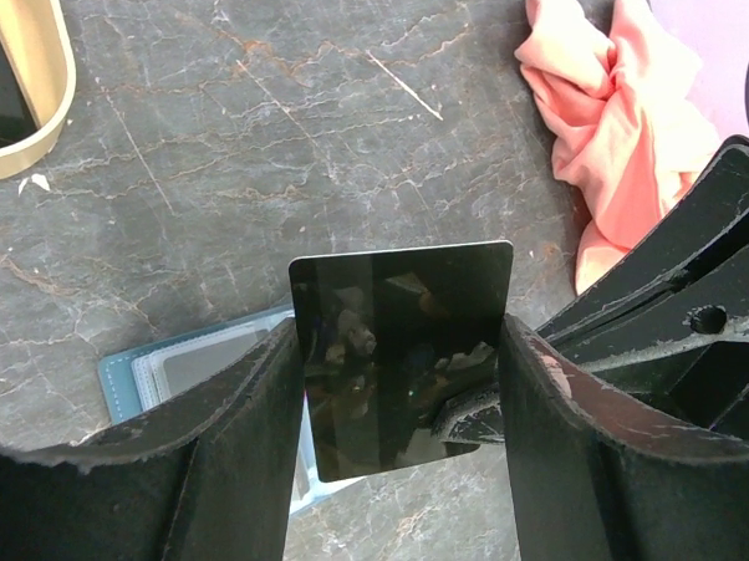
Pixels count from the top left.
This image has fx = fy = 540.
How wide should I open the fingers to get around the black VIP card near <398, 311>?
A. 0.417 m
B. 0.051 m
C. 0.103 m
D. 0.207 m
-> B. 0.051 m
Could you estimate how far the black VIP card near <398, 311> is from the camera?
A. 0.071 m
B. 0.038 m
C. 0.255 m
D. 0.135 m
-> D. 0.135 m
